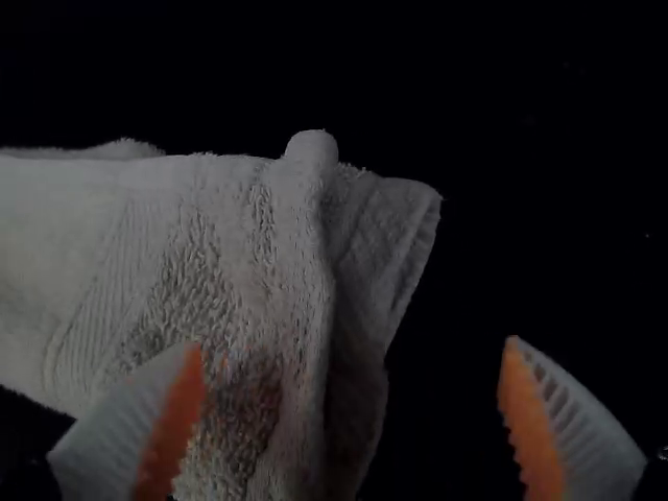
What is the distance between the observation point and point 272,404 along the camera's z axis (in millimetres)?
126

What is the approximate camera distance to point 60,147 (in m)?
0.23

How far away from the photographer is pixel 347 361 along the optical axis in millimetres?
127

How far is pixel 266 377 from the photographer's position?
0.13 m

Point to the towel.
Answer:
(240, 251)

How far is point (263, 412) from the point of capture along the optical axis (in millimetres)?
126
